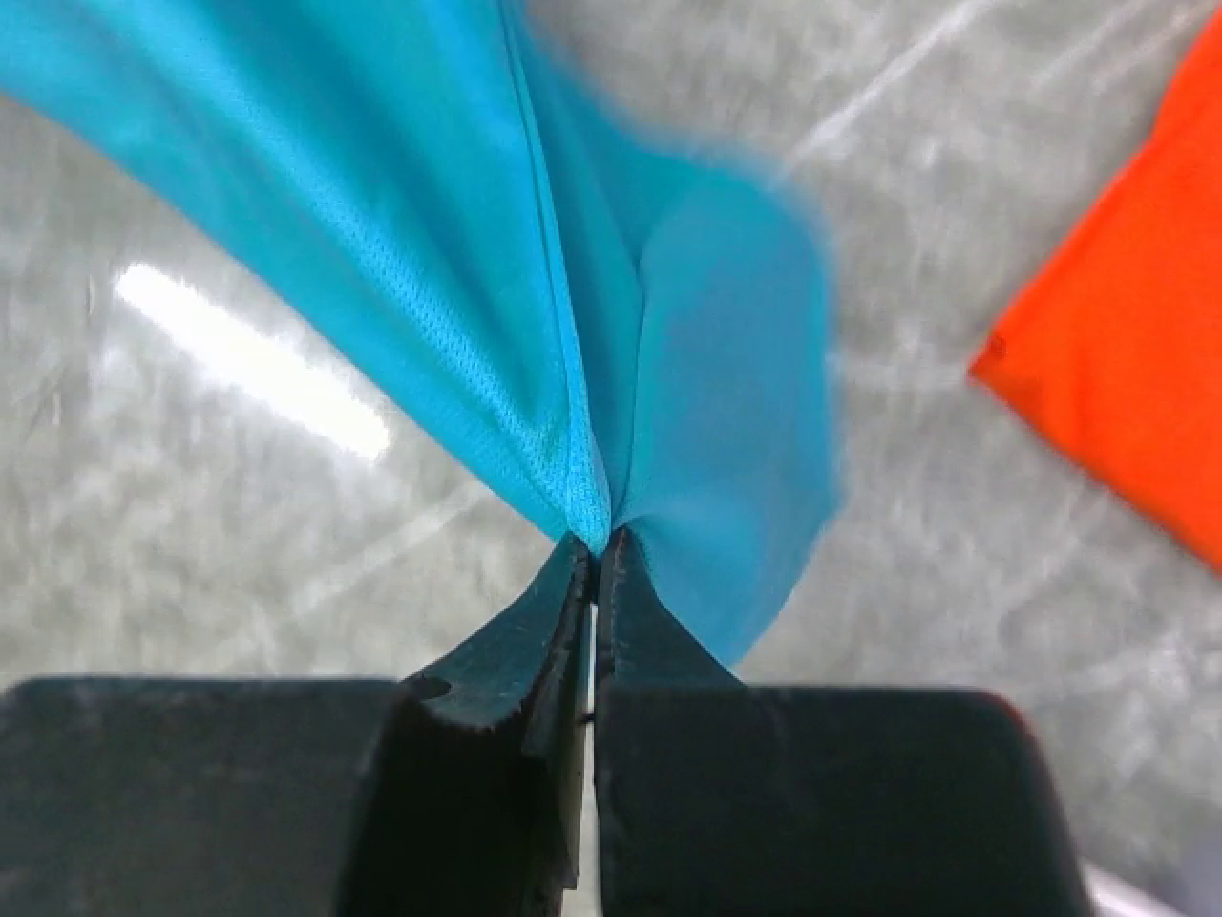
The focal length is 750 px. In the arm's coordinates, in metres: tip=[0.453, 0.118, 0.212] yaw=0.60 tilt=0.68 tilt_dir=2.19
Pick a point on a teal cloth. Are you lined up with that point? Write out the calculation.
Teal cloth: at (340, 115)
Going straight down, the gripper lands at: (624, 413)
Offset right in the picture ≈ -0.095 m
Offset up in the picture ≈ 0.111 m
Picture right, in the arm's axes = (cos(yaw), sin(yaw)) = (cos(0.60), sin(0.60)) = (0.825, 0.565)
Picture up, in the arm's axes = (-sin(yaw), cos(yaw)) = (-0.565, 0.825)
Move = offset right × picture right + offset up × picture up = -0.095 × (0.825, 0.565) + 0.111 × (-0.565, 0.825) = (-0.141, 0.038) m
Goal = tip + move = (0.453, 0.118) + (-0.141, 0.038) = (0.312, 0.156) m
Length of the move = √((-0.141)² + 0.038²) = 0.146 m
Lined up (within 0.02 m)? 0.146 ≥ 0.02, so no
